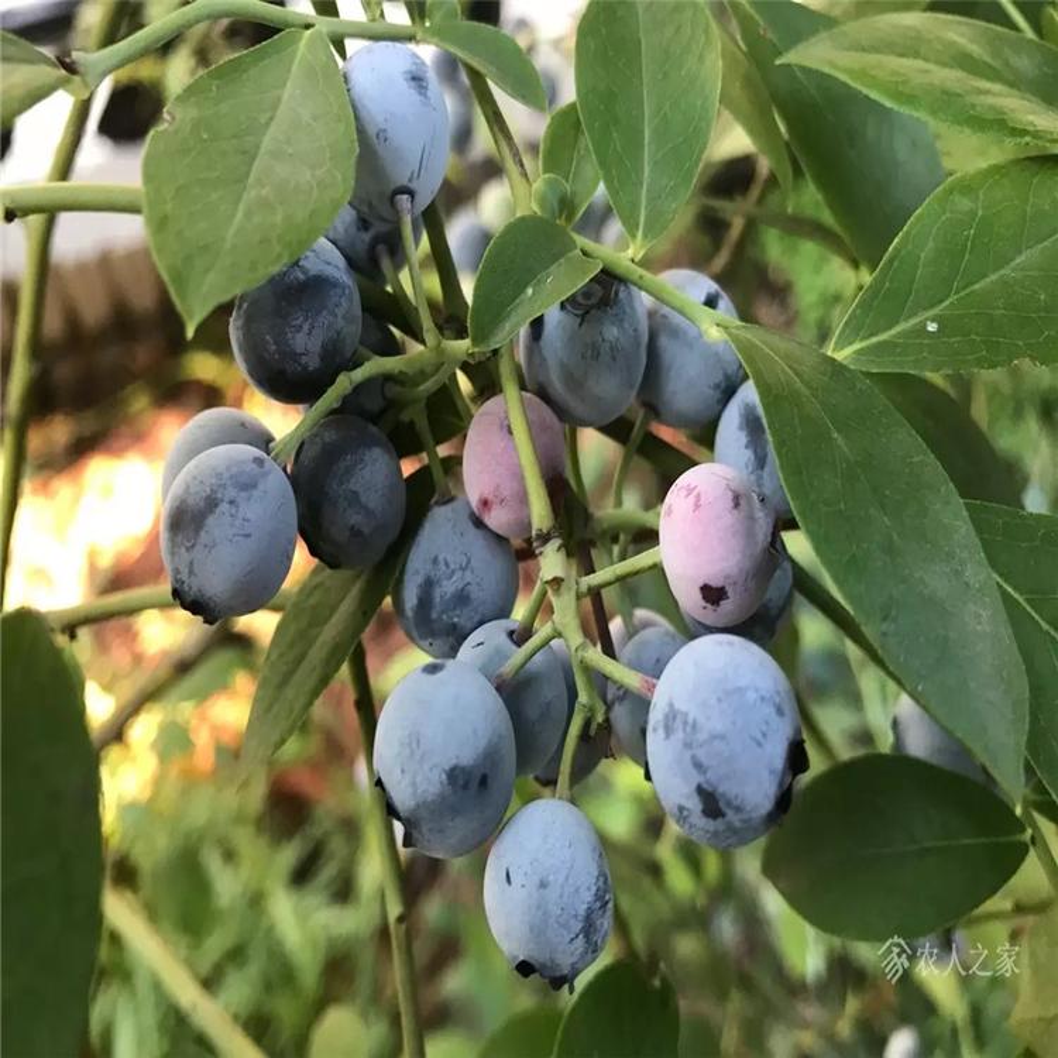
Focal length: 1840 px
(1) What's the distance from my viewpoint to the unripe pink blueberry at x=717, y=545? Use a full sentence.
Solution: From where the picture was taken, the unripe pink blueberry at x=717, y=545 is about 15.0 centimetres away.
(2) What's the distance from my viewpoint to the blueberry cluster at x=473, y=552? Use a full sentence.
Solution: From where the picture was taken, the blueberry cluster at x=473, y=552 is about 17.2 centimetres away.
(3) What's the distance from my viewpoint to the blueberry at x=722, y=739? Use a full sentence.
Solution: From where the picture was taken, the blueberry at x=722, y=739 is about 14.6 centimetres away.
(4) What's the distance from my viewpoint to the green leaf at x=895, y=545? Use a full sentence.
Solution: From where the picture was taken, the green leaf at x=895, y=545 is about 14.2 centimetres away.
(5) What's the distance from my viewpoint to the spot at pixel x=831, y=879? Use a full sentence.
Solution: From where the picture was taken, the spot at pixel x=831, y=879 is about 20.5 centimetres away.
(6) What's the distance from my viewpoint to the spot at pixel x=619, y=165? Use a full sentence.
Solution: From where the picture was taken, the spot at pixel x=619, y=165 is about 17.2 centimetres away.
